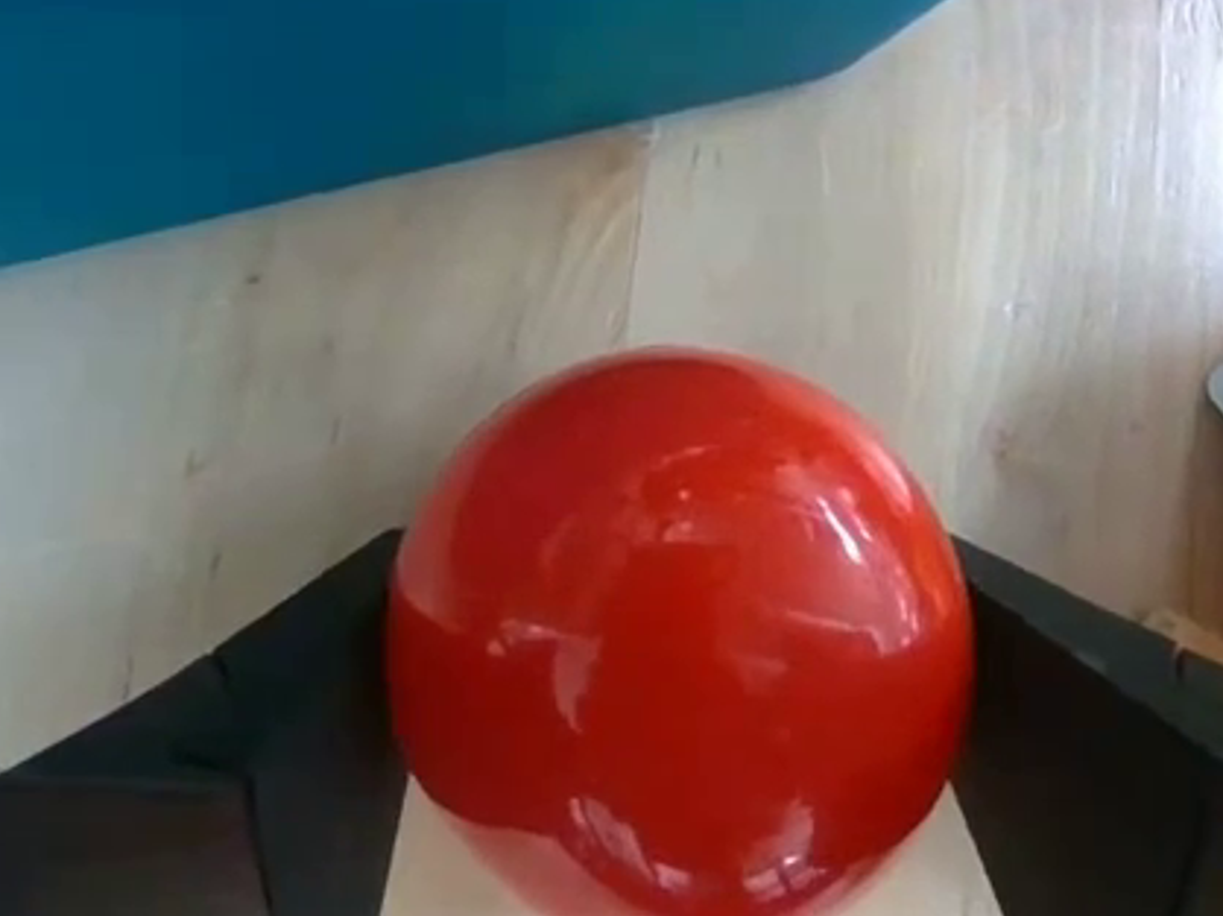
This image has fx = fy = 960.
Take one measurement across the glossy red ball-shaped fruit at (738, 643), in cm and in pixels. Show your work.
True size ≈ 5.0 cm
Opposite edges: (387, 643), (972, 643)
Size in pixels = 972 - 387 = 585 px
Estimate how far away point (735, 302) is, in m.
0.122
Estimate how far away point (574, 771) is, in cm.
7.5
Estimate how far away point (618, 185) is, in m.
0.121
